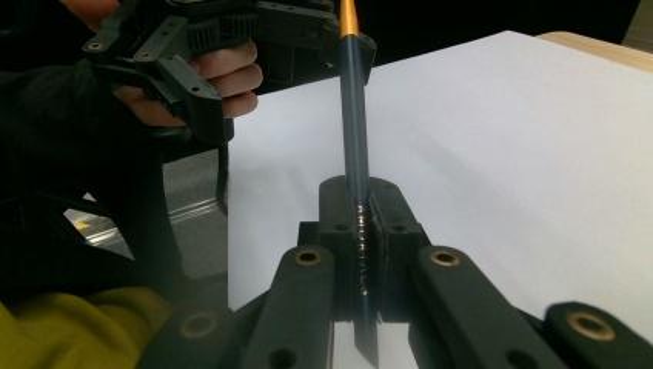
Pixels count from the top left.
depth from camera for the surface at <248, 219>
The distance between the lens and the surface at <248, 219> is 316 mm.
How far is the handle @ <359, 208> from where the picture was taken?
The z-distance from the camera to the handle @ <359, 208> is 93 mm.
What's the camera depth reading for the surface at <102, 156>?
The surface at <102, 156> lies at roughly 310 mm from the camera.
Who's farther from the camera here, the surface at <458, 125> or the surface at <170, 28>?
Checking the surface at <458, 125> against the surface at <170, 28>, the farther from the camera turns out to be the surface at <458, 125>.
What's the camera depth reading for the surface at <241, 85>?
The camera's distance to the surface at <241, 85> comes out to 226 mm.
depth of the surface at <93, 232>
In this image, the depth of the surface at <93, 232> is roughly 1380 mm.
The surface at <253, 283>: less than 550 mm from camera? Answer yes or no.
Yes.
